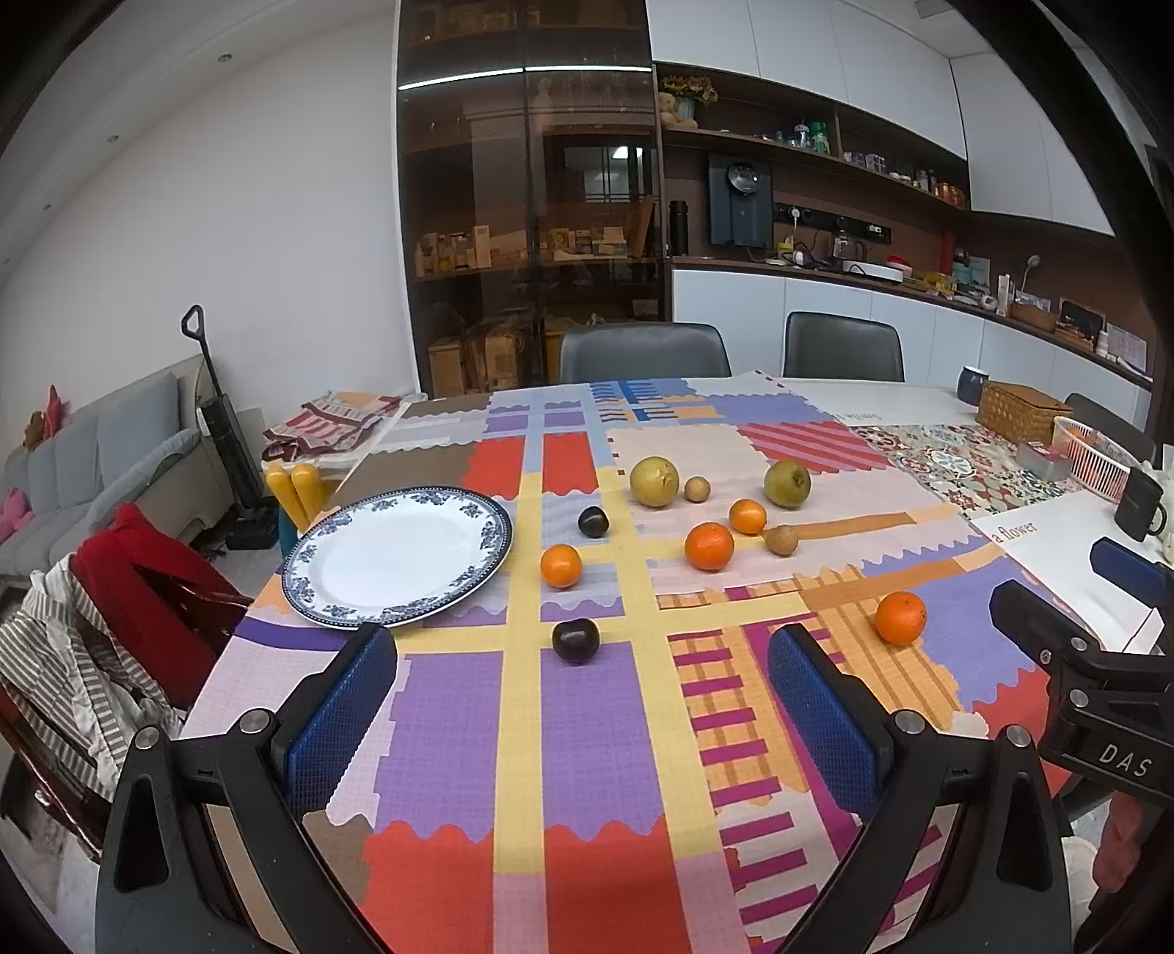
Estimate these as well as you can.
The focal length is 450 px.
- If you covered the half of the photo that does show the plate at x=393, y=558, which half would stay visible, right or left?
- Right.
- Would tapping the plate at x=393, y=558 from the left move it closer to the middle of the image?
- Yes.
